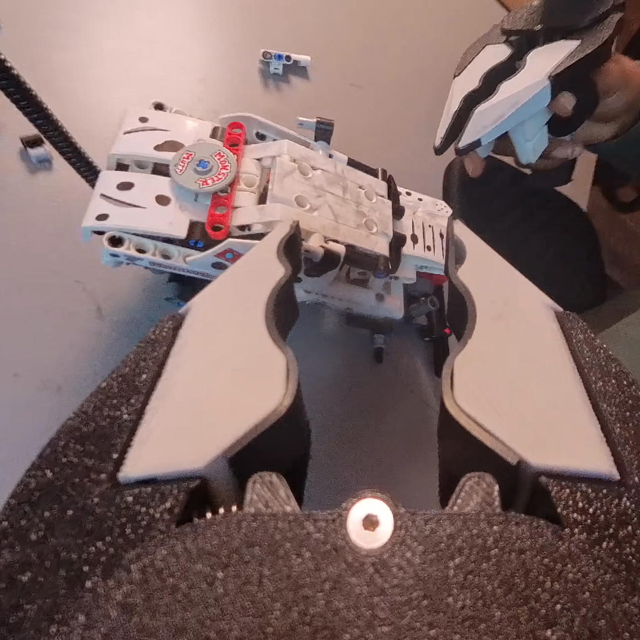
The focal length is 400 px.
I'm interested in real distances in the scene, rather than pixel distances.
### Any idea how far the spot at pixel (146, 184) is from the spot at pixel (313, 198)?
My estimate is 6.2 centimetres.

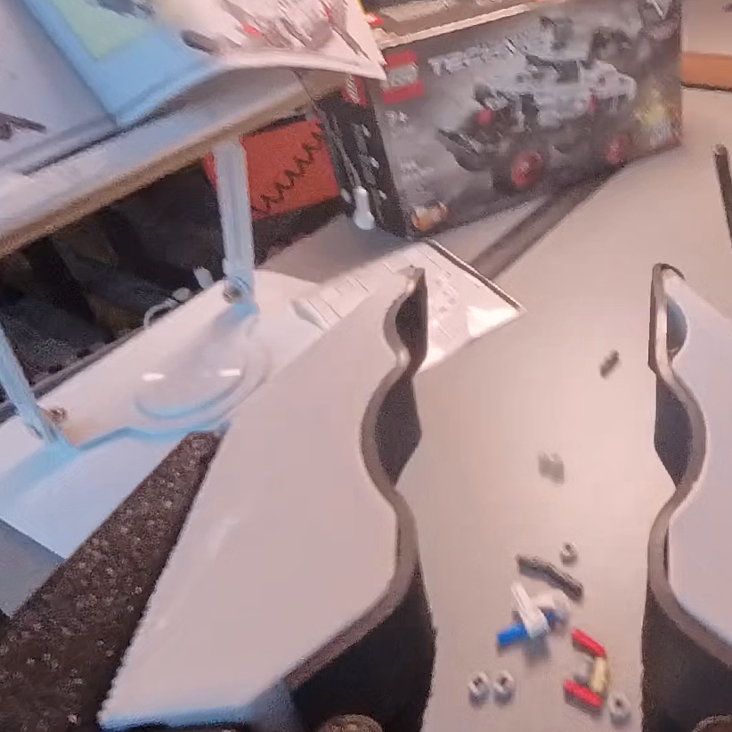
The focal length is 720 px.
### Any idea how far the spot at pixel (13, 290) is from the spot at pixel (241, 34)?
My estimate is 214.7 centimetres.

